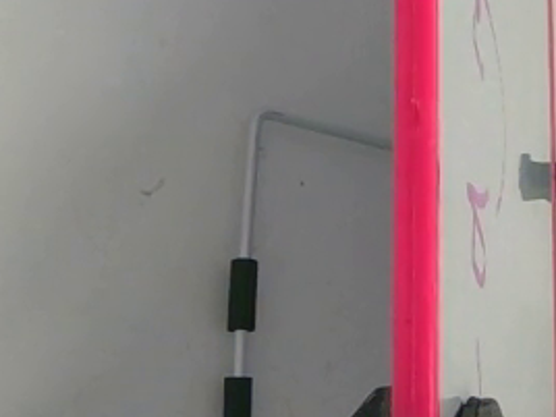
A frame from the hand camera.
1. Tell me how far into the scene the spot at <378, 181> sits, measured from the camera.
about 381 millimeters
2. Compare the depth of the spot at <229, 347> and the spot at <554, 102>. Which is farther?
the spot at <554, 102>
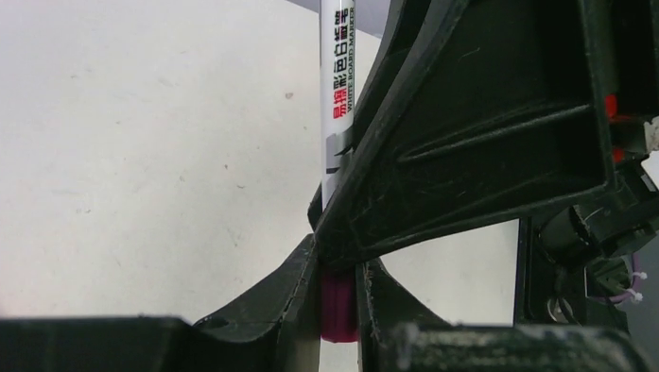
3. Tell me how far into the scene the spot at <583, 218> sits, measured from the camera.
about 375 millimeters
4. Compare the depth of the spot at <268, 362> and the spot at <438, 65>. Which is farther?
the spot at <438, 65>
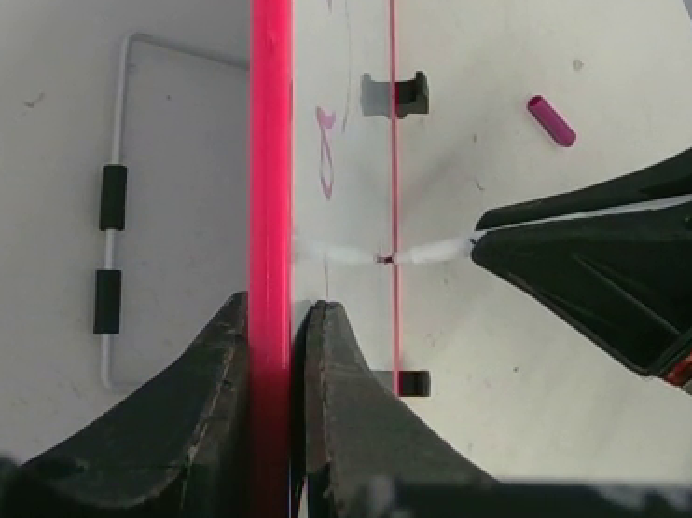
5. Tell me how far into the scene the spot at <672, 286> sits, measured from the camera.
about 294 millimeters
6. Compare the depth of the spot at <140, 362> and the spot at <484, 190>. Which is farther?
the spot at <484, 190>
